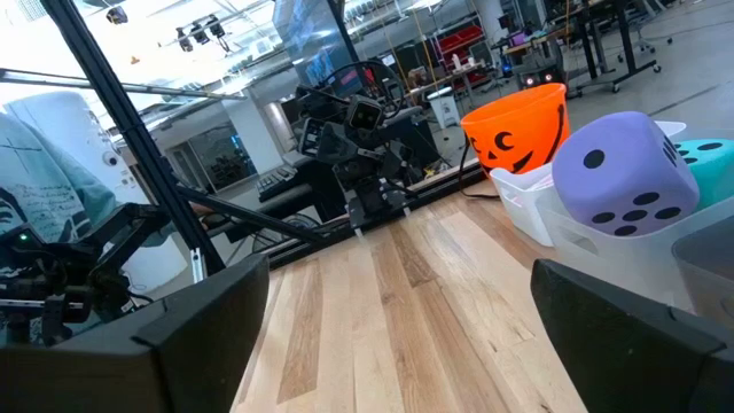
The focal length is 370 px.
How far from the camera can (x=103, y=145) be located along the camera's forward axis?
3919 millimetres

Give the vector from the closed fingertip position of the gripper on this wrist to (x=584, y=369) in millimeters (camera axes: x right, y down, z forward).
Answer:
(39, 19, -24)

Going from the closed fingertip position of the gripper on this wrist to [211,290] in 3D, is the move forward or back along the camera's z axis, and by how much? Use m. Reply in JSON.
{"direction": "back", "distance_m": 0.029}

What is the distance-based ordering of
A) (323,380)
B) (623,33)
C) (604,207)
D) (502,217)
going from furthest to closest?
(623,33) → (502,217) → (323,380) → (604,207)

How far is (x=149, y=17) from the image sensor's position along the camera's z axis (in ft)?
15.022

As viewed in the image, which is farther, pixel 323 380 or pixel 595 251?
pixel 323 380

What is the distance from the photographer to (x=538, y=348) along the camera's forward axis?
0.322 meters

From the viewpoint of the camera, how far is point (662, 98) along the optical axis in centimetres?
333.9

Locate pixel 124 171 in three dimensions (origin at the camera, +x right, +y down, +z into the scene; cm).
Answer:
(-267.0, -40.2, 407.8)

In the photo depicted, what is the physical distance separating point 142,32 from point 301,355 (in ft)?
17.762

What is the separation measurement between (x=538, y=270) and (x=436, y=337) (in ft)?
1.007

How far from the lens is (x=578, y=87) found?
4.634m

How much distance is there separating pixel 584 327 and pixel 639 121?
11.65 inches

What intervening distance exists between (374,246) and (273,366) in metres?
0.288

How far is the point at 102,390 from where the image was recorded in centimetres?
4.9

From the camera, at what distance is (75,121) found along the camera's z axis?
12.061ft

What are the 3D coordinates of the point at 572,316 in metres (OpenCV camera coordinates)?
(0.049, 0.026, 0.088)

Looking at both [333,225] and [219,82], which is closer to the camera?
[333,225]

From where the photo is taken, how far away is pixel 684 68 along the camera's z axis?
12.844ft

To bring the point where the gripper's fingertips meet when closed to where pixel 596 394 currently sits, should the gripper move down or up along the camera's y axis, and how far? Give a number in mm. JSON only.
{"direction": "down", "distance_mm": 22}

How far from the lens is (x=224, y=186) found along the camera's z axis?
5.097 meters

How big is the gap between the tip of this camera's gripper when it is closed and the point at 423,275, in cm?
41.4

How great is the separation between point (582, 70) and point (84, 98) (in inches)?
232.67

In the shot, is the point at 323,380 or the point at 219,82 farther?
the point at 219,82

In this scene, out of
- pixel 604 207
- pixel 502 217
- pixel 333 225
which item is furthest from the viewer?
pixel 333 225

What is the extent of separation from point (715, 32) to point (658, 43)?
22.71 inches

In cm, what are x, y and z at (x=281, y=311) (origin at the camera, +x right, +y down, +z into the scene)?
(-13.4, 16.3, 58.7)
